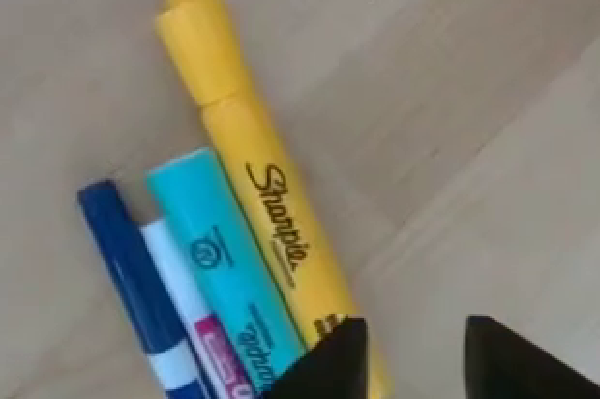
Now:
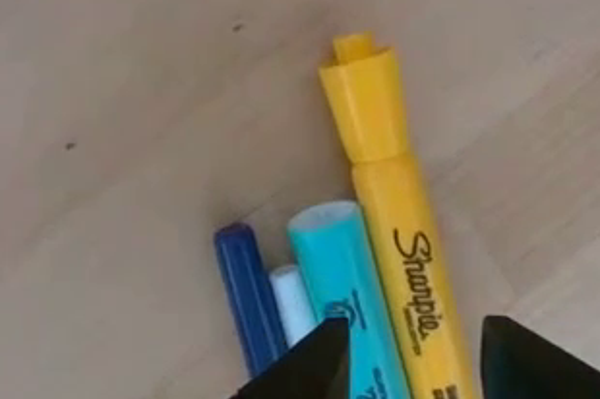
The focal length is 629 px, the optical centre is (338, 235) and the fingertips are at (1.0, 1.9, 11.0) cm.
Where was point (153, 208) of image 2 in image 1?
[16, 175]
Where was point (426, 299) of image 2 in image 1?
[289, 229]
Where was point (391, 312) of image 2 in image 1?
[261, 247]
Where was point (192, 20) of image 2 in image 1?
out of view
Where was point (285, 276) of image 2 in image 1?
[153, 223]
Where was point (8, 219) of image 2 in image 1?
out of view
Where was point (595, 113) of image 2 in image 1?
[439, 43]
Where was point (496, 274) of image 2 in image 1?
[371, 209]
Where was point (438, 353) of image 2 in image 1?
[312, 283]
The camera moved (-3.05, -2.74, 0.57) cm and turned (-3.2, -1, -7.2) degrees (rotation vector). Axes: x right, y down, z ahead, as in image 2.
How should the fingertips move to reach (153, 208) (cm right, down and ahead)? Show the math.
Match in image 1: (16, 175)
Lens distortion: small
Corrected for the turn = (16, 175) rotated by (3.2, 1, 7.2) degrees = (39, 101)
Parallax in x = 39 − 153 = -114 px
Pixels from centre = 39 − 338 = -299 px
Depth = (focal length × move right − pixels from centre × move ahead) / parallax = (629 × (-3.05) − (-299) × 0.57) / (-114) = (-1918.45 − (-170.43)) / (-114) = -1748.02 / (-114) = 15.3 cm
Right of the camera = (x − centre x) × depth / focal length = (153 − 338) × 15.3 / 629 = -4.5 cm
Down from the camera = (y − centre y) × depth / focal length = (208 − 235) × 15.3 / 629 = -0.7 cm
From the fingertips = (right, down, depth) − fingertips = (-4.5, -0.7, 15.3) − (1.0, 1.9, 11.0) = (-5.5, -2.6, 4.3) cm
Would closing now pinch that exact spot? no
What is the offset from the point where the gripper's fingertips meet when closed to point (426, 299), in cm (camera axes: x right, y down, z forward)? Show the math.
Match in image 1: (289, 229)
Lens distortion: small
Corrected for the turn = (289, 229) rotated by (3.2, 1, 7.2) degrees = (303, 189)
Parallax in x = 303 − 426 = -123 px
Pixels from centre = 303 − 338 = -35 px
Depth = (focal length × move right − pixels from centre × move ahead) / parallax = (629 × (-3.05) − (-35) × 0.57) / (-123) = (-1918.45 − (-19.95)) / (-123) = -1898.5 / (-123) = 15.4 cm
Right of the camera = (x − centre x) × depth / focal length = (426 − 338) × 15.4 / 629 = 2.2 cm
Down from the camera = (y − centre y) × depth / focal length = (299 − 235) × 15.4 / 629 = 1.6 cm
From the fingertips = (right, down, depth) − fingertips = (2.2, 1.6, 15.4) − (1.0, 1.9, 11.0) = (1.2, -0.3, 4.4) cm
Would closing now pinch that exact spot? no
